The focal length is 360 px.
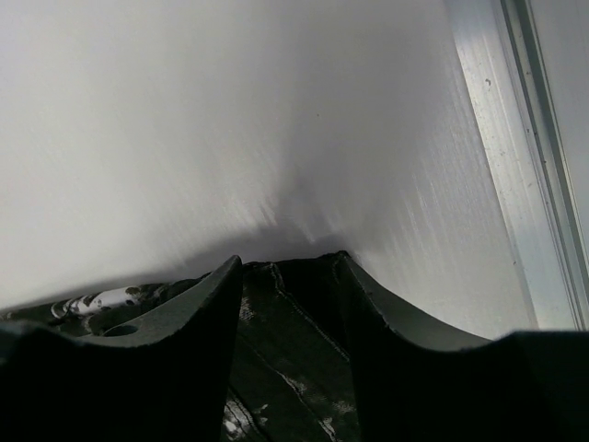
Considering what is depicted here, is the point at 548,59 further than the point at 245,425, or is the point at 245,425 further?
the point at 245,425

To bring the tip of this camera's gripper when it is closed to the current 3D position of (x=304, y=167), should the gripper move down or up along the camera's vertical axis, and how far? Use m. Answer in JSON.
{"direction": "up", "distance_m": 0.040}

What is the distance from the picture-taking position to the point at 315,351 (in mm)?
171

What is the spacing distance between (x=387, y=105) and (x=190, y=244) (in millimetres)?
118

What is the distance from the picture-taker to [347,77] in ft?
0.434

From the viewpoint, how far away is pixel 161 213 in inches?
7.22

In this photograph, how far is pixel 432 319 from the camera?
8.6 centimetres

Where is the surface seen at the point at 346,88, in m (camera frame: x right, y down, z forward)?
(0.019, -0.049, 0.134)

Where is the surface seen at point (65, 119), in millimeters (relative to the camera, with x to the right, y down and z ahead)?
(-113, -50, 175)

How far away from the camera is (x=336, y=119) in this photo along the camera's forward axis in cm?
13.9

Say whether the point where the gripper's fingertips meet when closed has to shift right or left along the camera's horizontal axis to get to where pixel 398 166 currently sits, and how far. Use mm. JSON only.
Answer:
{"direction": "right", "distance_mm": 43}

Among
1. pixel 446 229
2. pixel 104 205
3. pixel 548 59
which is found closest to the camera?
pixel 548 59

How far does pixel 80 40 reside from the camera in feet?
0.507

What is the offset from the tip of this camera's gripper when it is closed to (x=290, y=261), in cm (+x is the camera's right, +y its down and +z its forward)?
(0.0, 0.1, 2.1)

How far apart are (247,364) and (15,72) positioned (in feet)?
0.597

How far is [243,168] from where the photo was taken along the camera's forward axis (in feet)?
0.523

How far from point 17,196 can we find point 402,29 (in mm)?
224

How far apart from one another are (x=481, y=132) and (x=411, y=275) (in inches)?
2.63

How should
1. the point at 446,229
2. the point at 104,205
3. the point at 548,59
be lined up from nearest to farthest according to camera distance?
the point at 548,59
the point at 446,229
the point at 104,205

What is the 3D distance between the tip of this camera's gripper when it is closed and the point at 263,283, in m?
0.024

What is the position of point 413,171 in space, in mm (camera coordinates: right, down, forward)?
(46, -19, 141)

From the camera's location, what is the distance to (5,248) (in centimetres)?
23.4

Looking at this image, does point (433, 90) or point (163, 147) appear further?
point (163, 147)

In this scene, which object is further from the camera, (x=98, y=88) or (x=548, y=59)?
(x=98, y=88)

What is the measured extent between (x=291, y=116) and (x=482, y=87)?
6.9 centimetres

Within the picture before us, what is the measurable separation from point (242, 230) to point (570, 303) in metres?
0.145

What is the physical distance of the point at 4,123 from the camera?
0.187 m
